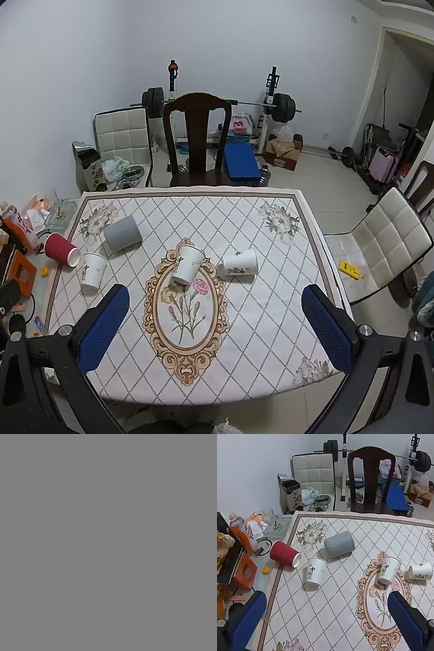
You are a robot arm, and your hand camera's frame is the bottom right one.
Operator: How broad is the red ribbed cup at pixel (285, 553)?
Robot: About 7.9 cm
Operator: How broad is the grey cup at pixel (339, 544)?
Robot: About 11.1 cm
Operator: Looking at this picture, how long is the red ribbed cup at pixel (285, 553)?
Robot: About 12.9 cm
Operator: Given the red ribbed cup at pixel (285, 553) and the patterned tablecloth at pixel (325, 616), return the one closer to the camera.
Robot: The patterned tablecloth
